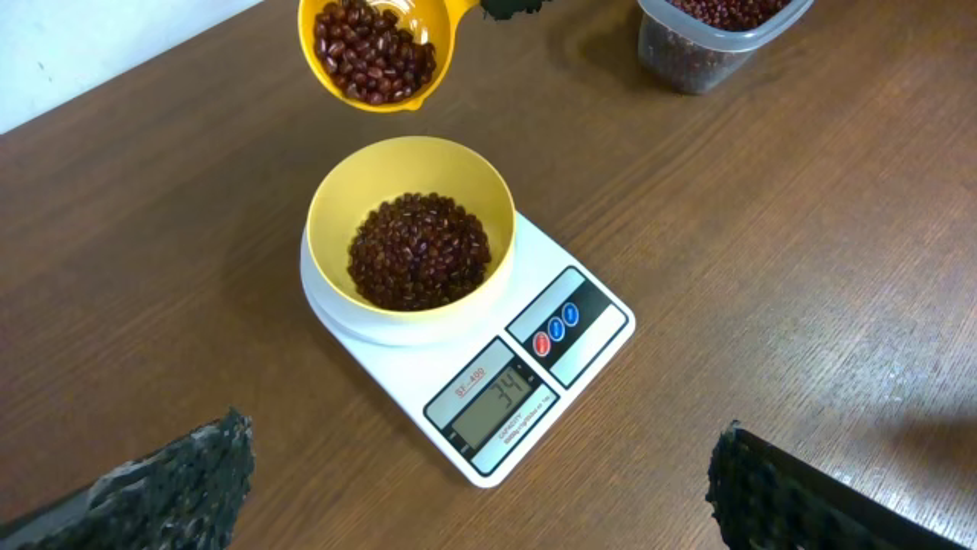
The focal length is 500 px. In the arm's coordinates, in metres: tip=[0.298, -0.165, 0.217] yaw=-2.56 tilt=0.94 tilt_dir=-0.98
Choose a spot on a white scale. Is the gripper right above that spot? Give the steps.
White scale: pixel (483, 387)
Spot straight below the gripper: (489, 508)
Offset right in the image ≈ -0.005 m
Offset up in the image ≈ 0.068 m
Image right, in the arm's axes = (cos(yaw), sin(yaw)) = (cos(-2.56), sin(-2.56)) = (-0.836, -0.549)
Image up, in the arm's axes = (-sin(yaw), cos(yaw)) = (0.549, -0.836)
Move = offset right * image right + offset up * image up = -0.005 * (-0.836, -0.549) + 0.068 * (0.549, -0.836) = (0.042, -0.054) m
New position = tip + move = (0.298, -0.165) + (0.042, -0.054) = (0.340, -0.219) m
Length of the move = sqrt(0.042^2 + (-0.054)^2) = 0.068 m
Lined up (within 0.02 m)? 0.068 >= 0.02, so no
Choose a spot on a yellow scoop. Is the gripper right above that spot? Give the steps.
Yellow scoop: pixel (432, 31)
Spot straight below the gripper: (489, 508)
Offset right in the image ≈ -0.026 m
Offset up in the image ≈ 0.179 m
Image right, in the arm's axes = (cos(yaw), sin(yaw)) = (cos(-2.56), sin(-2.56)) = (-0.836, -0.549)
Image up, in the arm's axes = (-sin(yaw), cos(yaw)) = (0.549, -0.836)
Move = offset right * image right + offset up * image up = -0.026 * (-0.836, -0.549) + 0.179 * (0.549, -0.836) = (0.120, -0.135) m
New position = tip + move = (0.298, -0.165) + (0.120, -0.135) = (0.418, -0.300) m
Length of the move = sqrt(0.120^2 + (-0.135)^2) = 0.181 m
Lined up (within 0.02 m)? 0.181 >= 0.02, so no
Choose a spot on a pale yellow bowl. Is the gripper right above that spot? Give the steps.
Pale yellow bowl: pixel (405, 165)
Spot straight below the gripper: (489, 508)
Offset right in the image ≈ -0.056 m
Offset up in the image ≈ 0.199 m
Image right, in the arm's axes = (cos(yaw), sin(yaw)) = (cos(-2.56), sin(-2.56)) = (-0.836, -0.549)
Image up, in the arm's axes = (-sin(yaw), cos(yaw)) = (0.549, -0.836)
Move = offset right * image right + offset up * image up = -0.056 * (-0.836, -0.549) + 0.199 * (0.549, -0.836) = (0.156, -0.136) m
New position = tip + move = (0.298, -0.165) + (0.156, -0.136) = (0.454, -0.301) m
Length of the move = sqrt(0.156^2 + (-0.136)^2) = 0.207 m
Lined up (within 0.02 m)? 0.207 >= 0.02, so no
